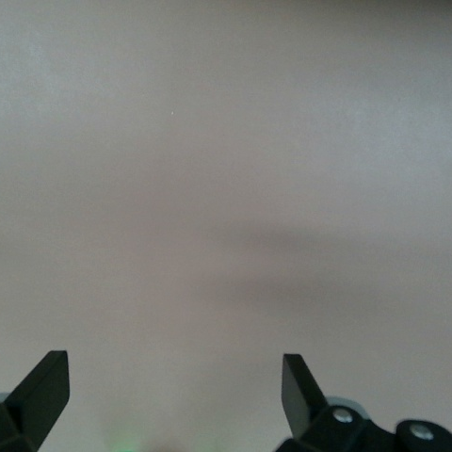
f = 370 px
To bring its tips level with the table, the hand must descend 427 mm.
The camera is 571 mm above the table.
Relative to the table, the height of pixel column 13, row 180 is 0 mm.
